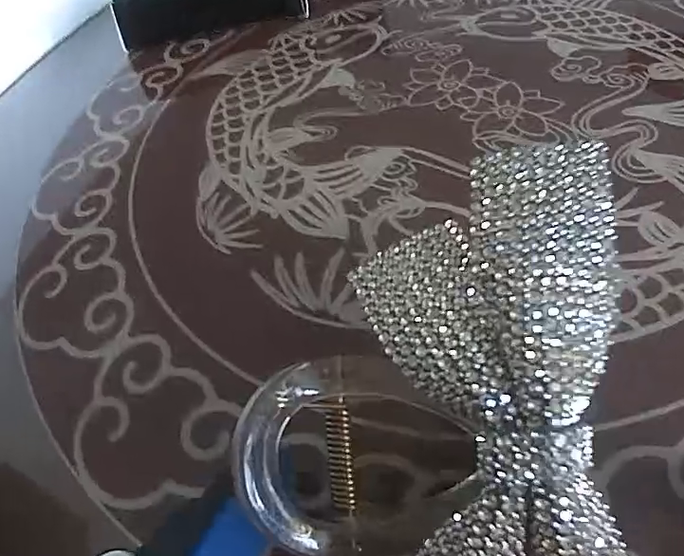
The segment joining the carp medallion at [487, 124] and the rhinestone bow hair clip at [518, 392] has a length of 12.5 cm.
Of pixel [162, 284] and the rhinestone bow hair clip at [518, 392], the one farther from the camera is pixel [162, 284].
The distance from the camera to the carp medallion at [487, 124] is 18.3 cm.
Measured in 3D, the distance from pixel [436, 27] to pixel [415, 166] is 9.2 cm.
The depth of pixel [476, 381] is 8.3 cm.
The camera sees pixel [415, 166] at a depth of 17.7 cm.
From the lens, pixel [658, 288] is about 13.2 cm away.
